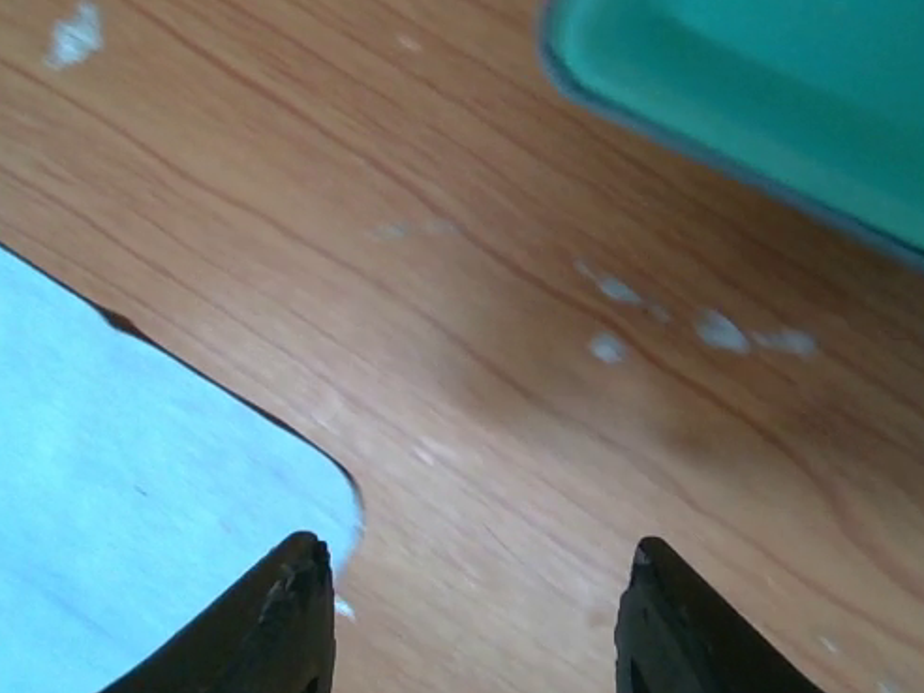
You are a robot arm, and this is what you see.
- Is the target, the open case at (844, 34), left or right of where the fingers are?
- Right.
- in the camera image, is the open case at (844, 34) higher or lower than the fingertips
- Higher.
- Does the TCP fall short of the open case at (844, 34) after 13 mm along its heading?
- Yes.
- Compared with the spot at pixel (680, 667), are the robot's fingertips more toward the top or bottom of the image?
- Top.
